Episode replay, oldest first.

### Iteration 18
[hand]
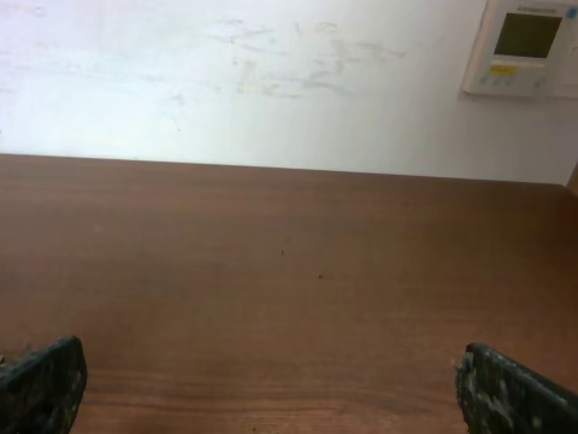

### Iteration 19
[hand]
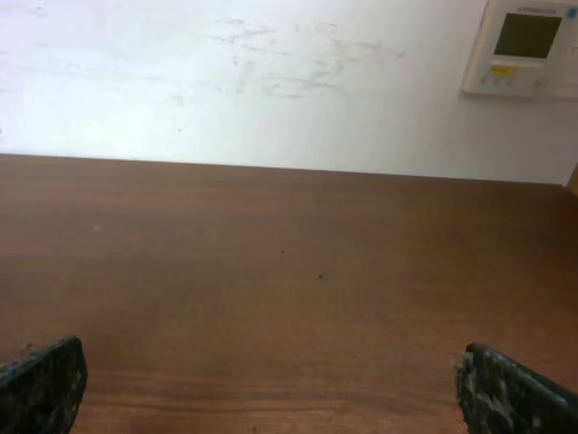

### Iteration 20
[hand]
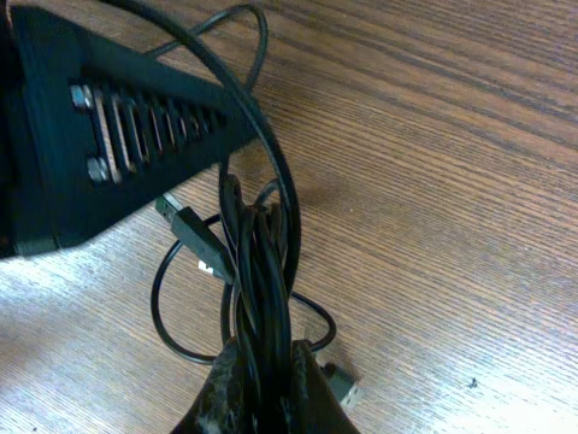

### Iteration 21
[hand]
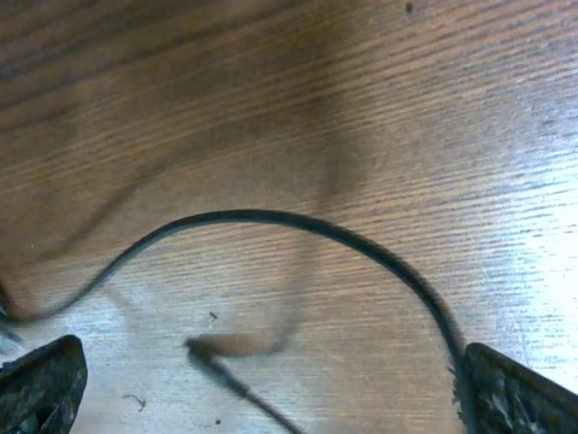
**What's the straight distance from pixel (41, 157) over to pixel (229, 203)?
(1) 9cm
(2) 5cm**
(1)

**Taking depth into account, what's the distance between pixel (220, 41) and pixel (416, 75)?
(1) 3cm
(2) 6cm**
(2)

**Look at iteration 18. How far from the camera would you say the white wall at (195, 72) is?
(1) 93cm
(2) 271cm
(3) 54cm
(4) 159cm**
(3)

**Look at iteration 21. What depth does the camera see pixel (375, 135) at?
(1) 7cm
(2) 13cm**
(2)

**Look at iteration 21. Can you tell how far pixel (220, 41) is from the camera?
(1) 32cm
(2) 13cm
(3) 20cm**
(2)

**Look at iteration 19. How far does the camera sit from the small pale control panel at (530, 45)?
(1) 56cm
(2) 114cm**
(1)

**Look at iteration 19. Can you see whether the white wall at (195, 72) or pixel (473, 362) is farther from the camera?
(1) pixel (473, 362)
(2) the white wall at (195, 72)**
(2)

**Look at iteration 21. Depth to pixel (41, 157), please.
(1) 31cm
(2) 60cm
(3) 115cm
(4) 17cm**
(4)

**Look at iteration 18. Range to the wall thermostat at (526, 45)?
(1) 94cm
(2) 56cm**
(2)

